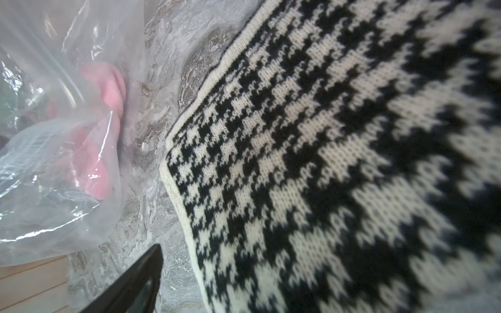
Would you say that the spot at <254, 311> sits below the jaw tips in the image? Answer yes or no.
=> yes
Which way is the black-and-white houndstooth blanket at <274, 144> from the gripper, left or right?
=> right
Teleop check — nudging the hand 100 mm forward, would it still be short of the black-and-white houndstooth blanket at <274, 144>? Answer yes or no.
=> no
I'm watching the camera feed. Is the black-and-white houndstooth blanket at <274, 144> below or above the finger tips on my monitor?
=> above
